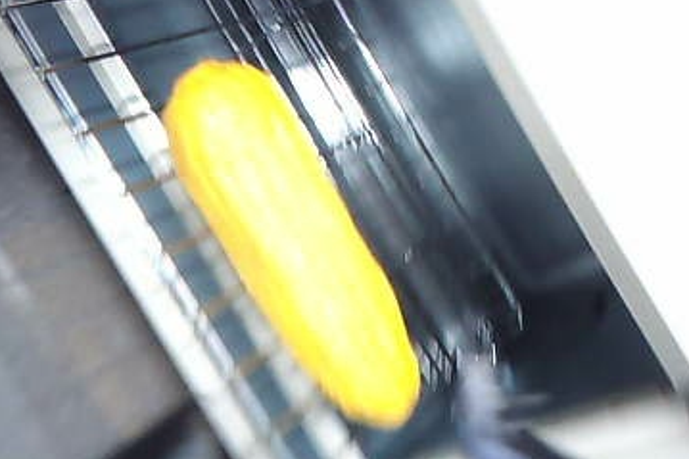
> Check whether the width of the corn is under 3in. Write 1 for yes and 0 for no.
1
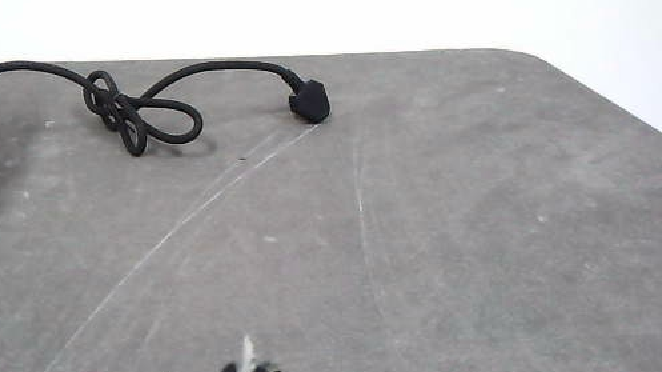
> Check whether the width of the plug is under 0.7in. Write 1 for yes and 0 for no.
0
